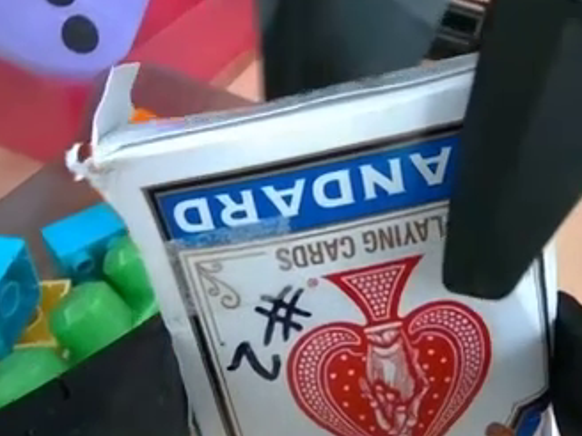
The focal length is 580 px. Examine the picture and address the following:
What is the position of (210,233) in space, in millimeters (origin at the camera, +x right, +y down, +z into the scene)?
(-11, 2, 83)

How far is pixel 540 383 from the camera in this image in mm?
93

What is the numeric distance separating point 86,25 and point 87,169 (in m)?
0.222

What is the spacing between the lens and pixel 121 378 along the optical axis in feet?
0.247

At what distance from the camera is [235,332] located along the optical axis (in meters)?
0.088

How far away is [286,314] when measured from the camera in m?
0.087

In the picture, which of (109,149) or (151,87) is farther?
(151,87)

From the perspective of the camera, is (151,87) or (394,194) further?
(151,87)

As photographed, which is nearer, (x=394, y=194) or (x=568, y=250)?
(x=394, y=194)

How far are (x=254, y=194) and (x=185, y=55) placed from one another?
0.283m

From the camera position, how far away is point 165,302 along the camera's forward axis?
3.43 inches

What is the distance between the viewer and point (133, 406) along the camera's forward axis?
7.5 centimetres

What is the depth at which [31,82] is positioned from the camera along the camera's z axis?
28.0 cm

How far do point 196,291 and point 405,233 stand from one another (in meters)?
0.032

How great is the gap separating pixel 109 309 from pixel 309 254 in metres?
0.153

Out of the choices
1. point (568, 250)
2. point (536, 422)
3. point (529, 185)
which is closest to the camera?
point (529, 185)

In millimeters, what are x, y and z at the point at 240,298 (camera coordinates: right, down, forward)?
(-7, 12, 86)

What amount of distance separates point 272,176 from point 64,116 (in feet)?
0.788

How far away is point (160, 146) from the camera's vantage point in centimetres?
7.9

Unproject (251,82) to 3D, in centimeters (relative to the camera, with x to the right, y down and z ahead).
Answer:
(-2.7, -9.5, 41.2)

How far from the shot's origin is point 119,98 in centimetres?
9.3

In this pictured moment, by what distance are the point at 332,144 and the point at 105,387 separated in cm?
4.2

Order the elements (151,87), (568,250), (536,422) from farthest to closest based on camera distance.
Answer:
(568,250) → (151,87) → (536,422)
